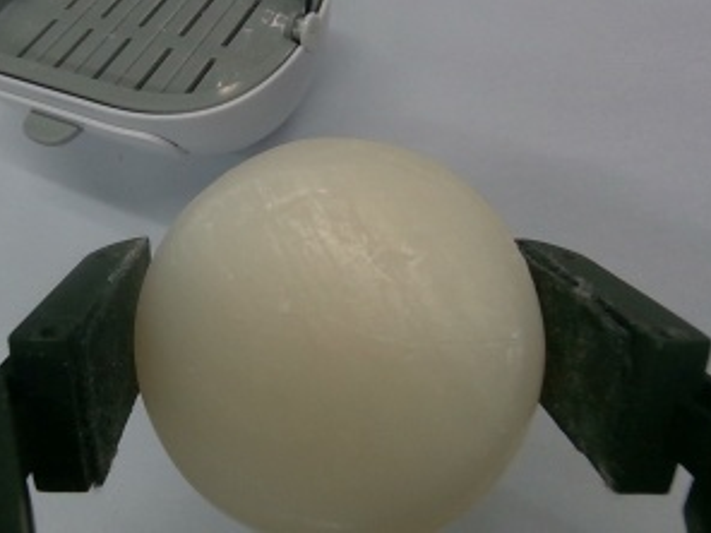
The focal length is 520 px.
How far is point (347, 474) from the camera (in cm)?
7.5
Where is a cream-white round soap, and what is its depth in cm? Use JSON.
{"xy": [339, 322], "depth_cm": 7.5}
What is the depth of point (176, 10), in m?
0.179
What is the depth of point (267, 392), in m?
0.077
